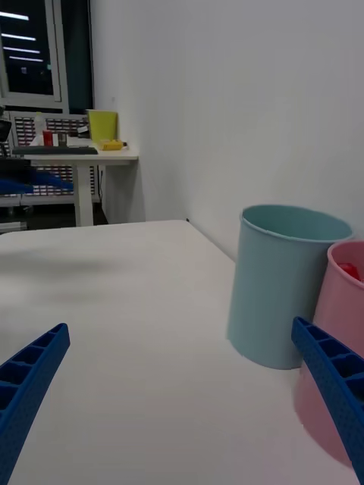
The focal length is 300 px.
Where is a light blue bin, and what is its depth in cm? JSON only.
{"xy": [280, 265], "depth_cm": 39.5}
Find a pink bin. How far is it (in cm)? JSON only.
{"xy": [340, 307], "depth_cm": 30.7}
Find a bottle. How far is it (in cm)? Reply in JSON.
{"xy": [39, 122], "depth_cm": 206.7}
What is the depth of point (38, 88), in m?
3.145
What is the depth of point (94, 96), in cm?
321.3
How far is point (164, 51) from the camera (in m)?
1.156
